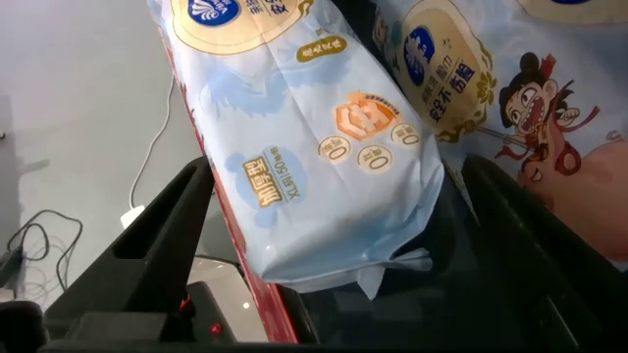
distance from camera to the surface at (78, 40)?

Around 152.3 cm

How far is the surface at (111, 209) to the surface at (78, 40)?

Around 91.4 cm

checking depth order, the surface at (592, 219) or the surface at (318, 202) nearer the camera?

The surface at (318, 202)

Does the surface at (445, 28) or the surface at (17, 209) sit farther from the camera?

The surface at (17, 209)

distance camera the surface at (111, 209)

Around 121.1 cm

Depth to the surface at (469, 324), please.

Around 17.6 cm

The surface at (17, 209) to the surface at (318, 202), how far?

Around 164.5 cm

What's the spatial distance between the surface at (445, 28) and the surface at (592, 219)?

Around 11.2 cm

